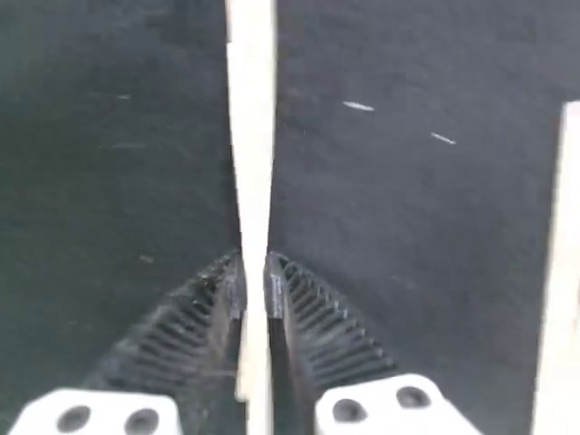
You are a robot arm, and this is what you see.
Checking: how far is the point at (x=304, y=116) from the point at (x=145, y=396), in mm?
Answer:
roughly 79 mm
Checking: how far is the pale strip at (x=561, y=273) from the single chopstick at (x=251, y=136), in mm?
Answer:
roughly 106 mm
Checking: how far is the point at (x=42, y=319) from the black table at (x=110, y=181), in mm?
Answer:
roughly 51 mm
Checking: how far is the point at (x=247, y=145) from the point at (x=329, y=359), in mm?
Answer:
roughly 62 mm
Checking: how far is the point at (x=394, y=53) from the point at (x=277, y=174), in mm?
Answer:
roughly 46 mm
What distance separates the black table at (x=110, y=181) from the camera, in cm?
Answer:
roughly 11.9 cm
